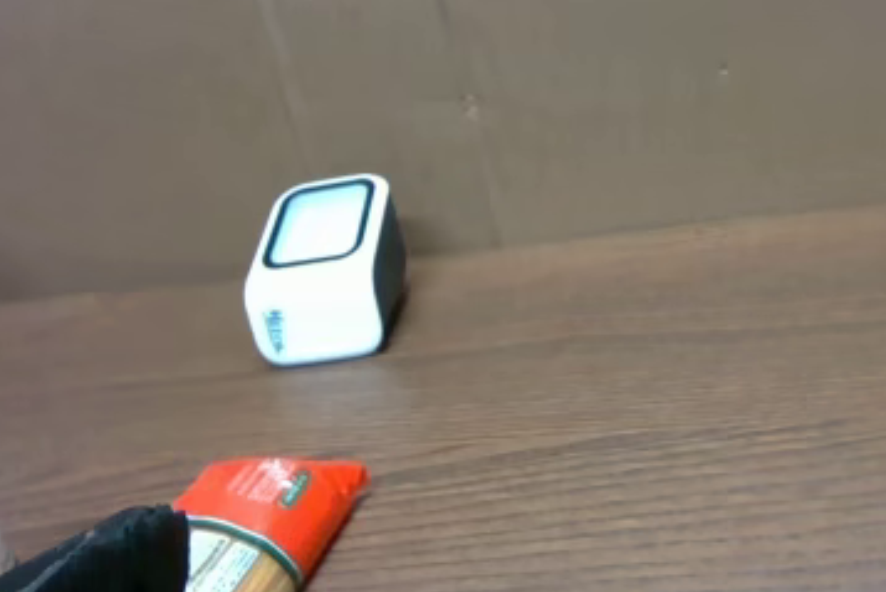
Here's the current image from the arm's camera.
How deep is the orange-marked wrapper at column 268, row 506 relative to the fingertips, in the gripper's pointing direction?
roughly 20.7 centimeters
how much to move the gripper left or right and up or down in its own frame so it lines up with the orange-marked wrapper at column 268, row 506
13.3 centimeters to the left, 17.8 centimeters down
